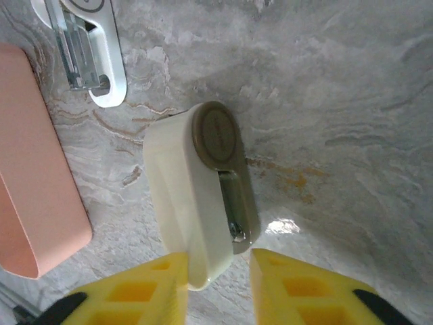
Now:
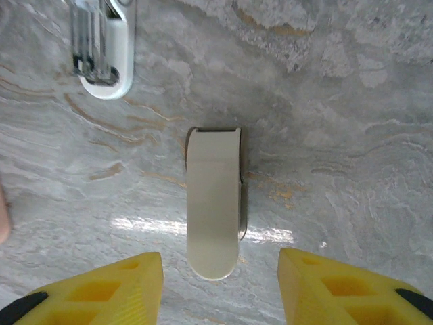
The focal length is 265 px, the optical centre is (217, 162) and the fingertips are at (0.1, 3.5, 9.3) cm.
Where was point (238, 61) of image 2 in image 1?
[203, 24]
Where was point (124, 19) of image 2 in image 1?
[98, 25]
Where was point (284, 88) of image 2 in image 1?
[260, 35]
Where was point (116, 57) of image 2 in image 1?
[103, 65]
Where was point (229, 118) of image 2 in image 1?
[210, 96]
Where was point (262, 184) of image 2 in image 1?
[265, 172]
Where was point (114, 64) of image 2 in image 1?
[103, 72]
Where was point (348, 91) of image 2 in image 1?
[352, 2]
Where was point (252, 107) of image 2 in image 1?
[230, 75]
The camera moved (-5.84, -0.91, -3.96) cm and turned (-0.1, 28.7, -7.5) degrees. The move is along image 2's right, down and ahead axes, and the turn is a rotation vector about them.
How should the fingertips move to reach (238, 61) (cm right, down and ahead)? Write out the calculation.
Same point in image 1: (203, 24)
Lens distortion: small
Without the rotation = (203, 24) rotated by (0.1, -28.7, 7.5) degrees = (77, -8)
Parallax in x = 77 - 238 = -161 px
Pixels from centre = 77 - 217 = -140 px
Depth = (focal length * move right - pixels from centre * move ahead) / parallax = (265 * (-5.84) - (-140) * (-3.96)) / (-161) = (-1547.6 - 554.4) / (-161) = -2102 / (-161) = 13.1 cm
Right of the camera = (x - centre x) * depth / focal length = (238 - 217) * 13.1 / 265 = 1.0 cm
Down from the camera = (y - centre y) * depth / focal length = (61 - 162) * 13.1 / 265 = -5.0 cm
From the fingertips = (right, down, depth) - fingertips = (1.0, -5.0, 13.1) - (0.1, 3.5, 9.3) = (0.9, -8.5, 3.8) cm
Between the fingers? no
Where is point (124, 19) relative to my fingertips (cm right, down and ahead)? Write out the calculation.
Same point in image 1: (98, 25)
Lens distortion: small
Without the rotation = (98, 25) rotated by (0.1, -28.7, 7.5) degrees = (-97, -73)
Parallax in x = -97 - 124 = -221 px
Pixels from centre = -97 - 217 = -314 px
Depth = (focal length * move right - pixels from centre * move ahead) / parallax = (265 * (-5.84) - (-314) * (-3.96)) / (-221) = (-1547.6 - 1243.44) / (-221) = -2791.04 / (-221) = 12.6 cm
Right of the camera = (x - centre x) * depth / focal length = (124 - 217) * 12.6 / 265 = -4.4 cm
Down from the camera = (y - centre y) * depth / focal length = (19 - 162) * 12.6 / 265 = -6.8 cm
From the fingertips = (right, down, depth) - fingertips = (-4.4, -6.8, 12.6) - (0.1, 3.5, 9.3) = (-4.5, -10.3, 3.3) cm
Between the fingers? no
